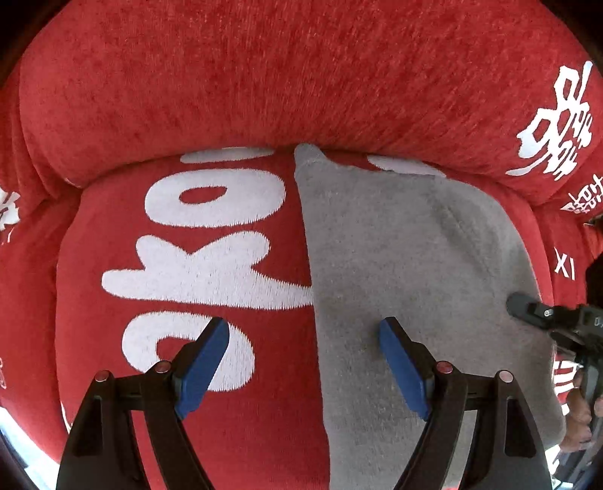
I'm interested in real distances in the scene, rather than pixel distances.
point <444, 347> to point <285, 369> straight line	11.6 cm.
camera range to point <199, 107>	12.2 cm.
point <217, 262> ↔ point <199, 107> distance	11.9 cm.
